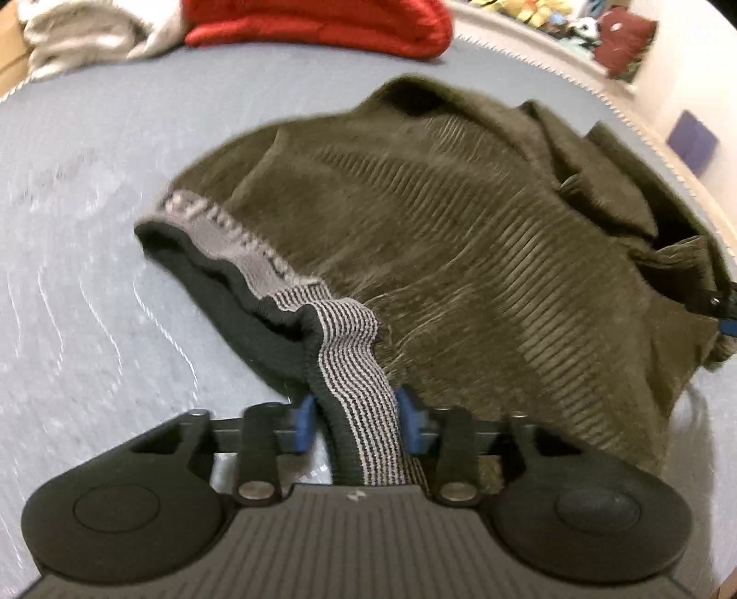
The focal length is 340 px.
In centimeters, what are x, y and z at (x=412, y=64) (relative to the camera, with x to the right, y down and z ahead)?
(10.6, -51.9, 58.0)

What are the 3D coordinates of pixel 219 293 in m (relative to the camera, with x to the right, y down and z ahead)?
(-0.085, -0.011, 0.191)

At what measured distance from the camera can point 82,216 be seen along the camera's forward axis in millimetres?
227

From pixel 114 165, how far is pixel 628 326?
1.610 feet

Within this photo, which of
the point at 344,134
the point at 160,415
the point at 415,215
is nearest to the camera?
the point at 160,415

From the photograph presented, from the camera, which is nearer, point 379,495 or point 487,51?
point 379,495

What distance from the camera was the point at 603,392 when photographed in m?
0.178

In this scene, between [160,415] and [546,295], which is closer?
[160,415]

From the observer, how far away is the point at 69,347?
0.549 ft

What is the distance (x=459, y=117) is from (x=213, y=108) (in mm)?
304

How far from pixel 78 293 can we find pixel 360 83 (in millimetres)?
484

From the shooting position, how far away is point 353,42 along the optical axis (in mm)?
568

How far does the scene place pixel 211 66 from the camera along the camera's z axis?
0.456m

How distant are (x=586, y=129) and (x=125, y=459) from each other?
2.981 feet

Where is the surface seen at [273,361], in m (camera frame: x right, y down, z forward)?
(-0.046, 0.026, 0.172)

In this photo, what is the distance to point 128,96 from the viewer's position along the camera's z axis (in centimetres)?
37.3

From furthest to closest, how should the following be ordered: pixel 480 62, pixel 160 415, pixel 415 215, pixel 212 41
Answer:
1. pixel 480 62
2. pixel 212 41
3. pixel 415 215
4. pixel 160 415

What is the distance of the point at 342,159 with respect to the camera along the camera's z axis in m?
0.286

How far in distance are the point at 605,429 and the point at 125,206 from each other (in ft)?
1.339

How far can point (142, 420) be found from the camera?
0.157 m

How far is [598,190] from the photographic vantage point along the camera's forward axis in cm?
24.6

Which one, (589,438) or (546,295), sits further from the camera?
(546,295)

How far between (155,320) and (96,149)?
291 millimetres
